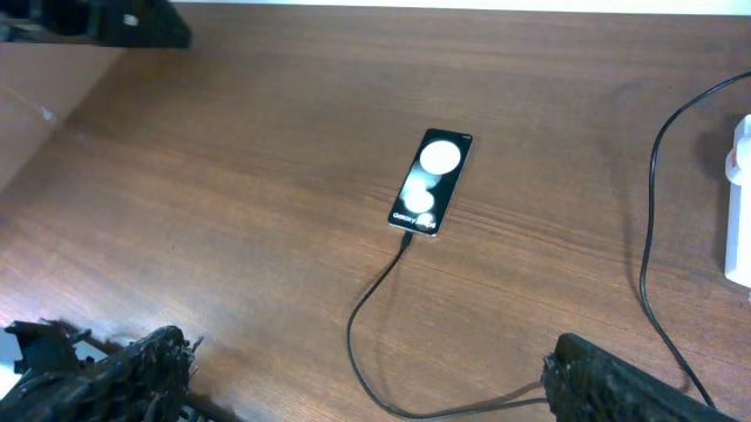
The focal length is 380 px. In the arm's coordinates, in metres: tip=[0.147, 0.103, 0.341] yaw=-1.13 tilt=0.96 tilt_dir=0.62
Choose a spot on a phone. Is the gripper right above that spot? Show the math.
Phone: pixel (420, 204)
Going straight down, the gripper lands at: (456, 405)
Offset right in the image ≈ -0.023 m
Offset up in the image ≈ 0.243 m
Image right, in the arm's axes = (cos(yaw), sin(yaw)) = (cos(-1.13), sin(-1.13)) = (0.427, -0.904)
Image up, in the arm's axes = (-sin(yaw), cos(yaw)) = (0.904, 0.427)
Move = offset right × image right + offset up × image up = -0.023 × (0.427, -0.904) + 0.243 × (0.904, 0.427) = (0.210, 0.125) m
New position = tip + move = (0.147, 0.103) + (0.210, 0.125) = (0.357, 0.228) m
Distance to move = √(0.210² + 0.125²) = 0.244 m
Lined up (within 0.02 m)? 0.244 ≥ 0.02, so no
